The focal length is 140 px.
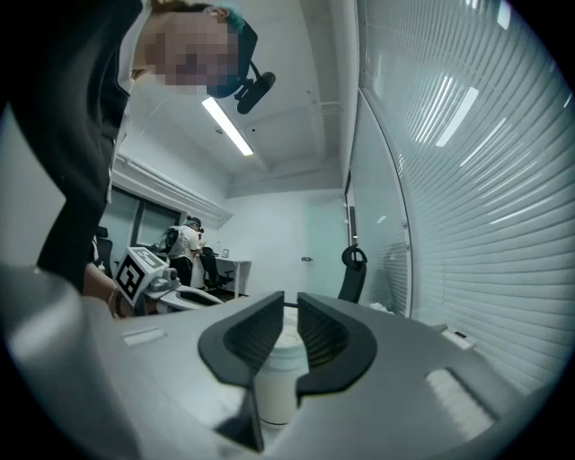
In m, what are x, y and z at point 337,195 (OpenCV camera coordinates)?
(0.990, -0.669, 2.728)

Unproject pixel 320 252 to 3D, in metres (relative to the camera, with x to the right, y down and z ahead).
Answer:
(0.579, 0.478, 2.555)

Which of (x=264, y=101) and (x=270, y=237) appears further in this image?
(x=270, y=237)

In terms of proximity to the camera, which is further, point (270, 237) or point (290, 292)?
point (270, 237)

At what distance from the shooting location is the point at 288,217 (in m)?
2.927

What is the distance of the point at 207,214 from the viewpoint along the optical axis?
3076mm

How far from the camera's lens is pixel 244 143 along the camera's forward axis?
6.750ft

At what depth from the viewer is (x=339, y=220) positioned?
8.493ft

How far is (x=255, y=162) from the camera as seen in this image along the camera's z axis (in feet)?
10.947

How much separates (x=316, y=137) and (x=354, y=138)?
1284 millimetres

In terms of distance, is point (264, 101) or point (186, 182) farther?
point (186, 182)

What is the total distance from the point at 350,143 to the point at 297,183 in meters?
1.725

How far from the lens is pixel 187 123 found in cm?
193.2

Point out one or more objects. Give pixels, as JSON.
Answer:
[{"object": "bottle", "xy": [280, 378]}]

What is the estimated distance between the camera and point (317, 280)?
244.6cm

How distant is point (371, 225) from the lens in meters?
1.051

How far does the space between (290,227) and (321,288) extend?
1366mm

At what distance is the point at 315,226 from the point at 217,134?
2.868 metres
